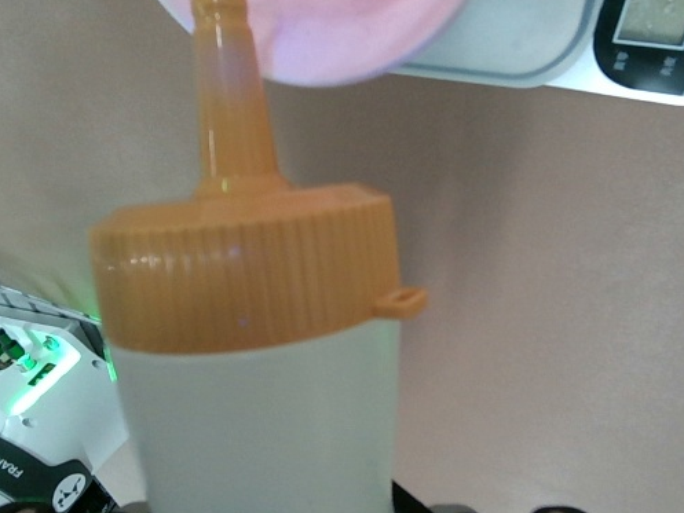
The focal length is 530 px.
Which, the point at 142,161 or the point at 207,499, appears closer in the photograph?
the point at 207,499

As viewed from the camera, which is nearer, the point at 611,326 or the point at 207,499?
the point at 207,499

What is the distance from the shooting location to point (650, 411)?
29.4 centimetres

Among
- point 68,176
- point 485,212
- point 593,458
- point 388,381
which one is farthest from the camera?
point 68,176

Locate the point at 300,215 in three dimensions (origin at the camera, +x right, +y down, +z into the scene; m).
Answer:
(-0.007, -0.007, 0.088)

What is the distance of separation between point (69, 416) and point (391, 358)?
0.443 metres

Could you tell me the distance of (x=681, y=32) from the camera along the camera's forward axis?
0.164 metres

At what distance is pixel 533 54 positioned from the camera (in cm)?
17.1

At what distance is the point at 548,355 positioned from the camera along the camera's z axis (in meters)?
0.298

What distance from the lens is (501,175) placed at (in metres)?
0.239

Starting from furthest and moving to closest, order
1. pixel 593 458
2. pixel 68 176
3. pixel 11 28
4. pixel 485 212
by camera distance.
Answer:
1. pixel 68 176
2. pixel 593 458
3. pixel 11 28
4. pixel 485 212

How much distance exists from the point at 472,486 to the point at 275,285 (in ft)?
1.301

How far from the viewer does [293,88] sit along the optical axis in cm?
25.5

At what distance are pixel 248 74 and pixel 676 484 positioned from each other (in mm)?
356

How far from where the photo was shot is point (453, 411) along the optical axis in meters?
0.366

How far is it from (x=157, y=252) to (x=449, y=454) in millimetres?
372

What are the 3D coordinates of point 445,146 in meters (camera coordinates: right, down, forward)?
(0.046, -0.049, 0.241)

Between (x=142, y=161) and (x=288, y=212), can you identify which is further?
(x=142, y=161)

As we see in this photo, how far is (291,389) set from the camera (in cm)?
9.3

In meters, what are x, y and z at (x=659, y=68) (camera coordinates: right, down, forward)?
(0.103, -0.061, 0.172)

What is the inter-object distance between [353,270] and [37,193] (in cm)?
38.8

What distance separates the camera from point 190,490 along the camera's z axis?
0.098 meters

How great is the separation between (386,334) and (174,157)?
24.2cm
